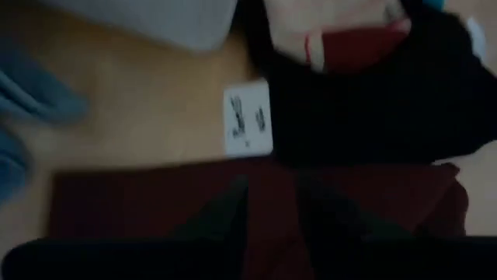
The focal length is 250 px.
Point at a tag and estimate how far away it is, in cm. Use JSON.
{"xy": [247, 109], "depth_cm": 17.8}
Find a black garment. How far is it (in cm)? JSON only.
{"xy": [404, 112], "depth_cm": 16.0}
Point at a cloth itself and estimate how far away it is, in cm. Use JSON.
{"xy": [112, 204], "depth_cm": 15.8}
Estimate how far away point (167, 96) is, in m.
0.177
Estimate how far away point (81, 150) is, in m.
0.161
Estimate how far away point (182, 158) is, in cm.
17.1
